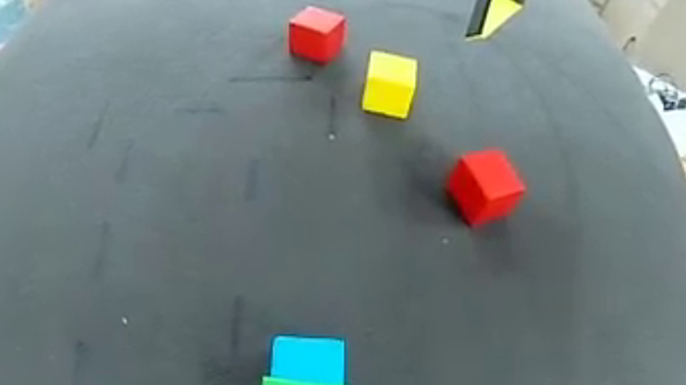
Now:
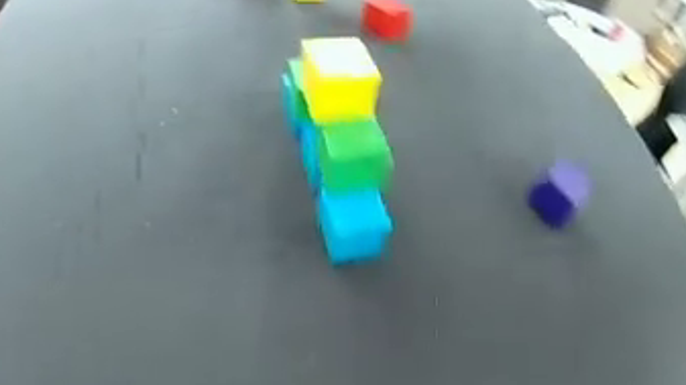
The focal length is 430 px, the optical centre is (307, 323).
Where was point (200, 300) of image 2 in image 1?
out of view
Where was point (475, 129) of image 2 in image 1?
out of view
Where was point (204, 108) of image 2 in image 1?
[174, 319]
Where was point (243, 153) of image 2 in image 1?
out of view
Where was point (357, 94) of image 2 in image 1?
out of view
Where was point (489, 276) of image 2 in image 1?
out of view
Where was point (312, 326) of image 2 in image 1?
out of view
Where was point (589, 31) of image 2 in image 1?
out of view
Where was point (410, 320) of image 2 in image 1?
out of view
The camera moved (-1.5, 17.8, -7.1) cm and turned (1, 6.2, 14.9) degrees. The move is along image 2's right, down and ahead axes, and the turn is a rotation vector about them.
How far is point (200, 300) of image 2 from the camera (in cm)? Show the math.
Match in image 1: out of view, so can't triangulate
Estimated depth ≈ 22.8 cm
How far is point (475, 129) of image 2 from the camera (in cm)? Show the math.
Match in image 1: out of view, so can't triangulate
Estimated depth ≈ 28.5 cm
